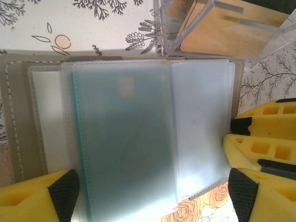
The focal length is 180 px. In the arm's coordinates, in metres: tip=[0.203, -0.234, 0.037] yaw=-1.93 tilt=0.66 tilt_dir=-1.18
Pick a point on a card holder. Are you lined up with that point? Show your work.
Card holder: pixel (11, 120)
Where the gripper would land if lowered vertically: (140, 169)
Error right in the image ≈ -0.063 m
Error up in the image ≈ 0.031 m
Image right, in the arm's axes = (cos(yaw), sin(yaw)) = (cos(-1.93), sin(-1.93)) = (-0.352, -0.936)
Image up, in the arm's axes = (-sin(yaw), cos(yaw)) = (0.936, -0.352)
Move = error right × image right + error up × image up = -0.063 × (-0.352, -0.936) + 0.031 × (0.936, -0.352) = (0.051, 0.048) m
New position = tip + move = (0.203, -0.234) + (0.051, 0.048) = (0.254, -0.186) m
Distance to move = √(0.051² + 0.048²) = 0.070 m
Lined up (within 0.02 m)? 0.070 ≥ 0.02, so no
